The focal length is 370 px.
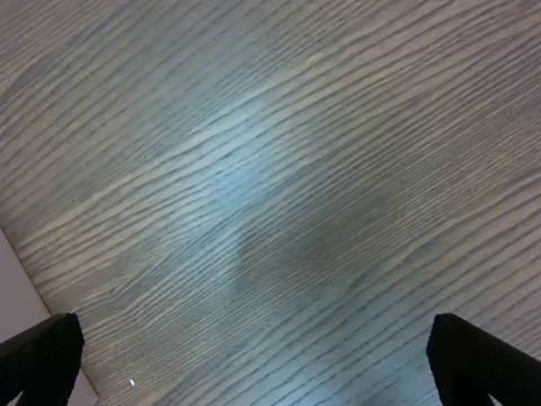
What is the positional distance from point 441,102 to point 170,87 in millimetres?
212

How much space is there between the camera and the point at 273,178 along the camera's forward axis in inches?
11.44

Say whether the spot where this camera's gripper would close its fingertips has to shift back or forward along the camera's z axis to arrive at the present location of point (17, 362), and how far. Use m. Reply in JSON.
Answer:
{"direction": "back", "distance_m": 0.026}

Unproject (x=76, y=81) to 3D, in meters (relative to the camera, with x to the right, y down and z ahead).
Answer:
(-0.160, -0.100, 0.290)

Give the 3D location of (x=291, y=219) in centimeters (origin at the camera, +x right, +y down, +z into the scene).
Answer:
(1.6, 1.3, 29.1)

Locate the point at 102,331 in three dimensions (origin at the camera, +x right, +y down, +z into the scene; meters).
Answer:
(-0.140, 0.106, 0.294)

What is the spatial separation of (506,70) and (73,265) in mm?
376

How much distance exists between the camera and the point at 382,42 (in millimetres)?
287

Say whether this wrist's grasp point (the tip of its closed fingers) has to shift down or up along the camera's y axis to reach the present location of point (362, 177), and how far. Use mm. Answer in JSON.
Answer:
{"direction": "up", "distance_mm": 54}

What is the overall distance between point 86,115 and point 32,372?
262mm

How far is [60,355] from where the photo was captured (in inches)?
3.29

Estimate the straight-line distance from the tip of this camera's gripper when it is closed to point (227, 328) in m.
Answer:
0.212

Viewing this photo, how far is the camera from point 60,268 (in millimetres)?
293

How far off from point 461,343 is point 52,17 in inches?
13.94

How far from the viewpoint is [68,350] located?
87 millimetres

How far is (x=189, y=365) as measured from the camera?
295 mm

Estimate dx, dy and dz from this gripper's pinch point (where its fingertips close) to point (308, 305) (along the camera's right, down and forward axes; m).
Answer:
(0.035, 0.046, 0.198)

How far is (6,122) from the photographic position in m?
0.291

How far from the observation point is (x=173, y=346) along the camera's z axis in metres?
0.294

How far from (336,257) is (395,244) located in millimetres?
47

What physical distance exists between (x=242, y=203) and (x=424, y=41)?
18.8 cm

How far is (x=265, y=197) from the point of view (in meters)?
0.291
